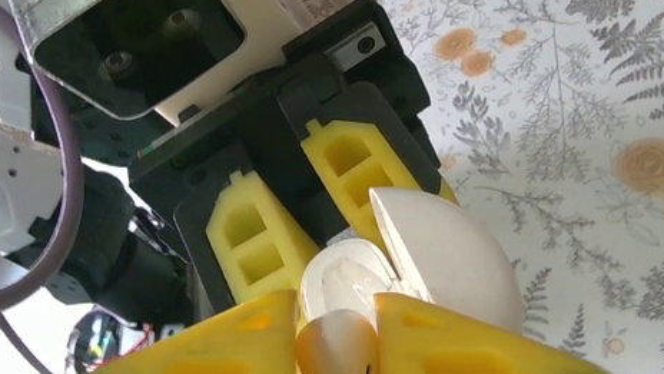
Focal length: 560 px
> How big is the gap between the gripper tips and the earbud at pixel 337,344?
Around 0.6 cm to the earbud at pixel 337,344.
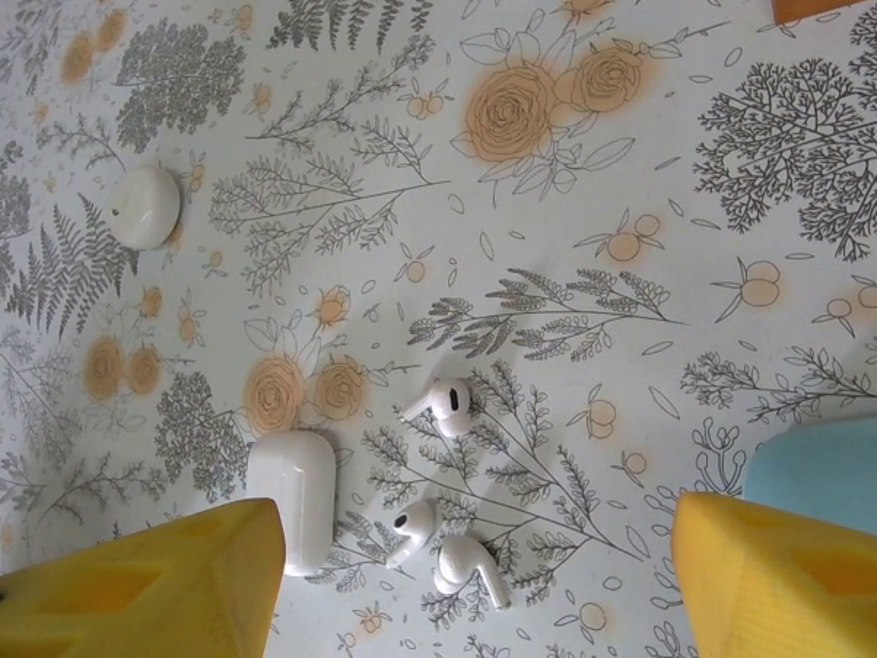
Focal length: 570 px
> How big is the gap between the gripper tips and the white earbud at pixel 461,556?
Around 12.8 cm to the white earbud at pixel 461,556.
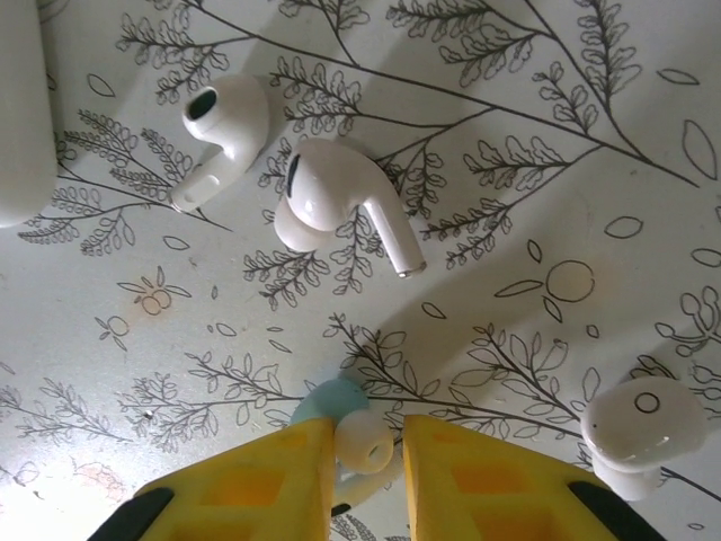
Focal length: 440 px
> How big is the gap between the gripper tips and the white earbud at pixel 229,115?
Around 6.9 cm to the white earbud at pixel 229,115.
